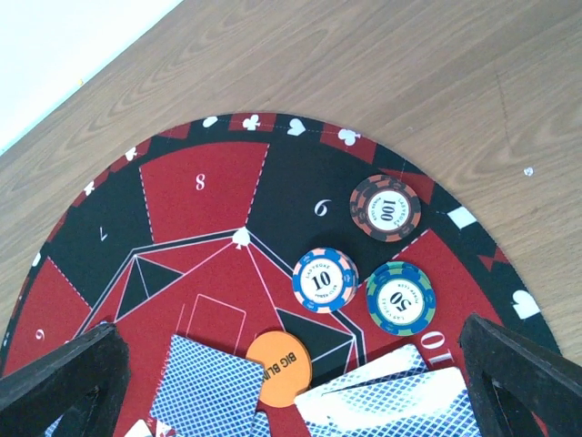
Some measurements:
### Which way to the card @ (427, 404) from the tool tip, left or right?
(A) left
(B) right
(B) right

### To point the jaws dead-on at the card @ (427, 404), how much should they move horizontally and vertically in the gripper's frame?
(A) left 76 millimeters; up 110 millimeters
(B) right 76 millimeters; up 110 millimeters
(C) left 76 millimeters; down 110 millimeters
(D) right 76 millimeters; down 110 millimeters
(D) right 76 millimeters; down 110 millimeters

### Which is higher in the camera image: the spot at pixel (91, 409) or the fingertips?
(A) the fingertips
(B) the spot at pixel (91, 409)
(A) the fingertips

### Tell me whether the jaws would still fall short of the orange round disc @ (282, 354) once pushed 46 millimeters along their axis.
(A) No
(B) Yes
(B) Yes

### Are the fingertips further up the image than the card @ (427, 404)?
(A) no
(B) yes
(B) yes

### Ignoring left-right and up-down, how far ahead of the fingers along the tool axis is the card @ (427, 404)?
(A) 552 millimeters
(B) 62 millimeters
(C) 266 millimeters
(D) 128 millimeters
(B) 62 millimeters

